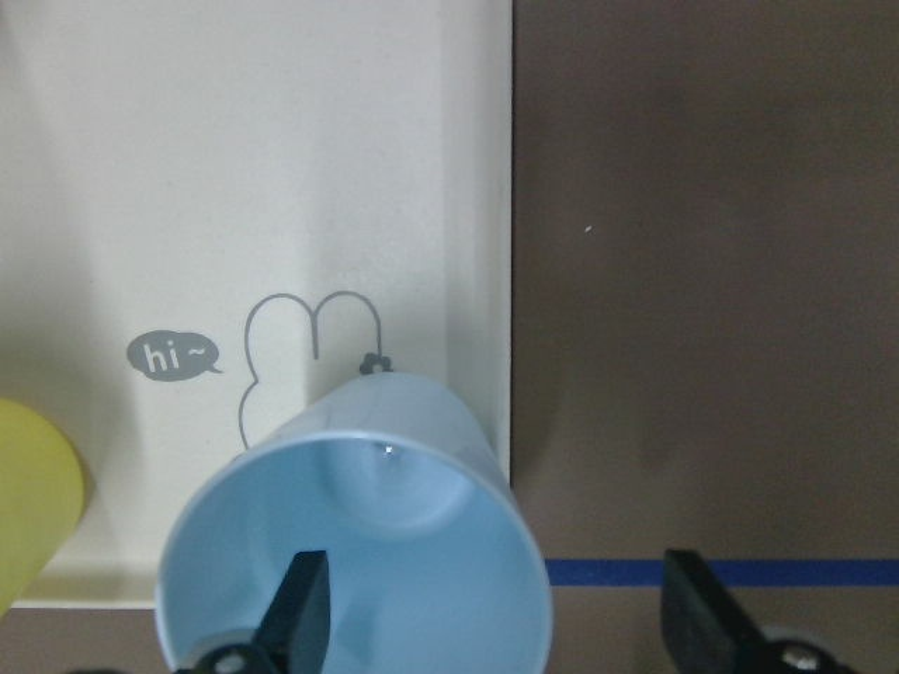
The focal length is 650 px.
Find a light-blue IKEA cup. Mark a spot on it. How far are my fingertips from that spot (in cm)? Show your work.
Where the fingertips would meet: pixel (503, 573), depth ≈ 16.0 cm
Light-blue IKEA cup: pixel (382, 478), depth ≈ 20.8 cm
Ahead = object depth − fingertip depth = 20.8 − 16.0 = 4.8 cm
Right of the fingertips ≈ -3.5 cm
Down from the fingertips ≈ -1.3 cm
Total distance = √(ahead² + right² + down²) = √(4.8² + (-3.5)² + (-1.3)²) = 6.1 cm
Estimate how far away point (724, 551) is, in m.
0.21
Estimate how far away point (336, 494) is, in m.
0.21
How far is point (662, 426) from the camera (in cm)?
20.6
